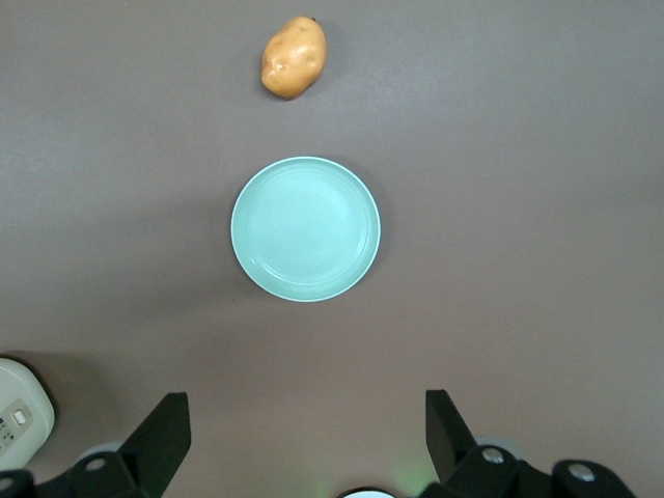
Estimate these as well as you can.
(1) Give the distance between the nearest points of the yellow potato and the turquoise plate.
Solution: 0.07 meters
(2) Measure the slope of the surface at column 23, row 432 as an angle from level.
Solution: 88 degrees
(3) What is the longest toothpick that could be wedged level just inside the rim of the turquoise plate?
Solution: 0.18 meters
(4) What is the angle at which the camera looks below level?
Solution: 74 degrees
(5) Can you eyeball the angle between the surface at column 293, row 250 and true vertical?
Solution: 89 degrees
